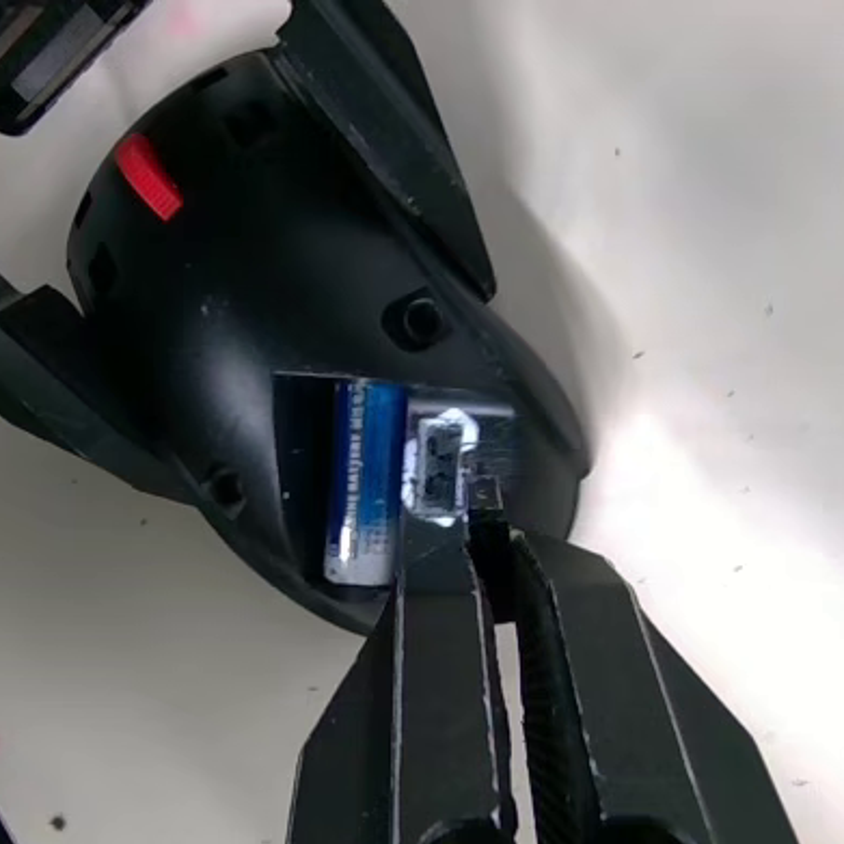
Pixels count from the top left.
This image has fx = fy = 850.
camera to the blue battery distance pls Approximately 126 millimetres
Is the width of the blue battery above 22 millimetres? Nope
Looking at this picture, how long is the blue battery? Approximately 31 millimetres
